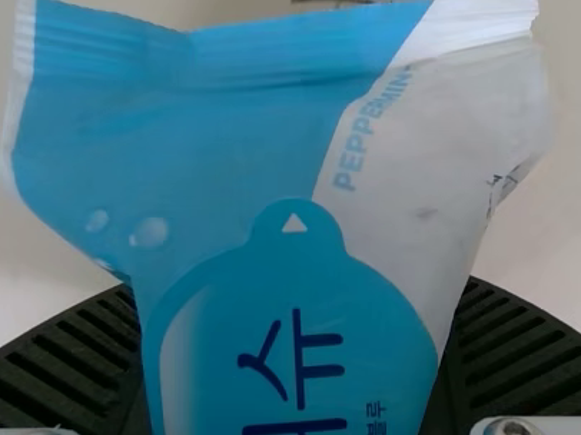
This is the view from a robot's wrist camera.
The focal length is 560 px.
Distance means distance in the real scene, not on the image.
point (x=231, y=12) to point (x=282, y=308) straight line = 74 mm
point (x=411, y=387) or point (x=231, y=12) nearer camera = point (x=411, y=387)
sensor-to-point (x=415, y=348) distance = 77 mm
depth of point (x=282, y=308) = 75 mm
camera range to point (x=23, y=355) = 92 mm
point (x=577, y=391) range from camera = 78 mm
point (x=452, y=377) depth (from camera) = 83 mm
